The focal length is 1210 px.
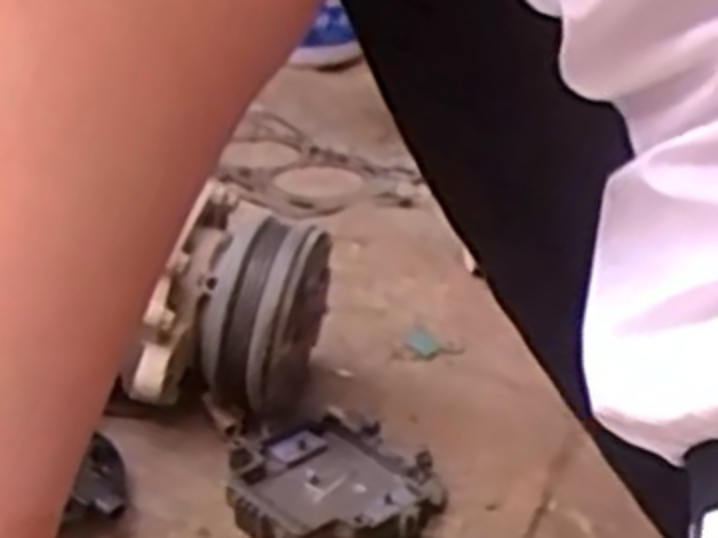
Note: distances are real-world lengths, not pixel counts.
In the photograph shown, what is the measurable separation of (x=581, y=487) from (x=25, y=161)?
0.388 metres

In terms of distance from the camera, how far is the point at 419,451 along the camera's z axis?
0.615 metres

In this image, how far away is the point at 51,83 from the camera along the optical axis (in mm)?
302

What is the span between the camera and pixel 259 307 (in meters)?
0.591

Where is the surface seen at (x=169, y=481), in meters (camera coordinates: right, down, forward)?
(-0.095, 0.107, 0.593)

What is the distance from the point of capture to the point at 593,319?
1.006 feet

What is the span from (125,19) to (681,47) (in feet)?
0.416

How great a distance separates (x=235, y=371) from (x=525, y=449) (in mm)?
157

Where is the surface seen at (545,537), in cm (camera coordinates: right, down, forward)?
(8.8, 12.9, 57.8)

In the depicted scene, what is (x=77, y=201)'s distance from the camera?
31.4 centimetres

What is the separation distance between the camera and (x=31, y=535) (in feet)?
1.144

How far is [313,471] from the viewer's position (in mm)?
601

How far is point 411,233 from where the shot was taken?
0.886 metres

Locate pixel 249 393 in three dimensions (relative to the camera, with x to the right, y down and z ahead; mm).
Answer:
(-56, 63, 600)

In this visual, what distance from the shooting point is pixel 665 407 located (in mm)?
273

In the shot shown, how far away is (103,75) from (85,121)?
0.51 inches
